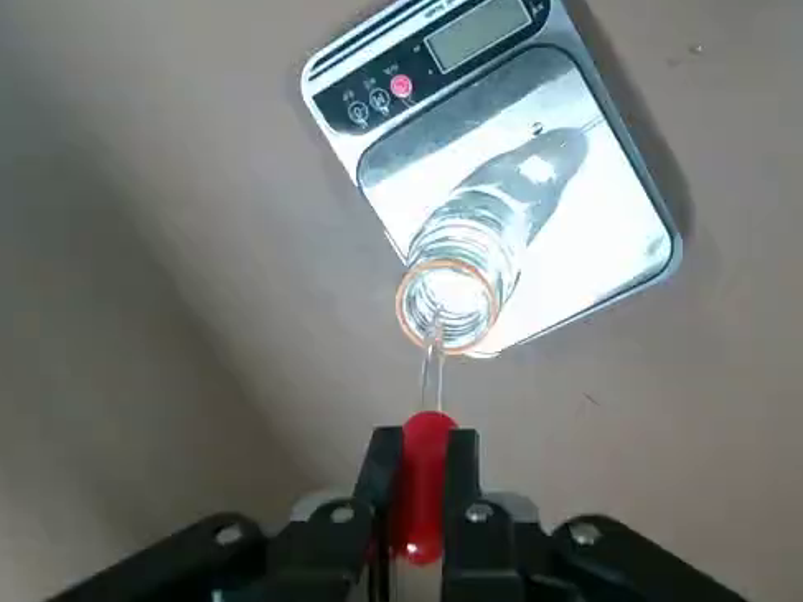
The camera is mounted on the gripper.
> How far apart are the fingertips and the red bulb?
Approximately 2.6 cm
